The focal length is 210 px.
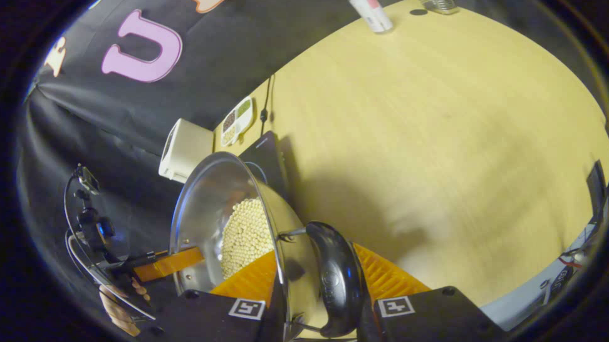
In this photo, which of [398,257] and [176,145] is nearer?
[398,257]

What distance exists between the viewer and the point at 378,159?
28.7cm

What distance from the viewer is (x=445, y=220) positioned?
0.640ft

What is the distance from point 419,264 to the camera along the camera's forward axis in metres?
0.194

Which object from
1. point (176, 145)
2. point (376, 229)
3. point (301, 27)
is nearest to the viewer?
point (376, 229)

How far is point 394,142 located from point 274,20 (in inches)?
19.56

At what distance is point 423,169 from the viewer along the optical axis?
23.5 cm

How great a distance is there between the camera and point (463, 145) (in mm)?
204

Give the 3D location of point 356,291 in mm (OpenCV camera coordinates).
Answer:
(24, 68, 81)

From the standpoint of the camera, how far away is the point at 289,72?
53.9 centimetres

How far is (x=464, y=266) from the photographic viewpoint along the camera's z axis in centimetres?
15.4

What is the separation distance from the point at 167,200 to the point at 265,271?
2.700 ft

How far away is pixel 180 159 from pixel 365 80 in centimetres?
56.5

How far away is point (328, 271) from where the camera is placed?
0.095 meters

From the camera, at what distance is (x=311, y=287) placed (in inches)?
4.42

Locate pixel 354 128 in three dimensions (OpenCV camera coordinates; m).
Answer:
(0.087, -0.083, 0.334)

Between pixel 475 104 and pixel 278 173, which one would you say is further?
pixel 278 173

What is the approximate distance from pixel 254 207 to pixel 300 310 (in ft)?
0.515

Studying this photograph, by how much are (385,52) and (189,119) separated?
0.692 metres

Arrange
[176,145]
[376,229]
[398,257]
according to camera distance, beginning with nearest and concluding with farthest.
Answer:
[398,257] → [376,229] → [176,145]

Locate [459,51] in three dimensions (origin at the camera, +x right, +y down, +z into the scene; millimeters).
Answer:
(288, -257, 226)

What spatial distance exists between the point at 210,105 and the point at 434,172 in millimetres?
711

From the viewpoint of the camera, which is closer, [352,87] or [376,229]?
[376,229]
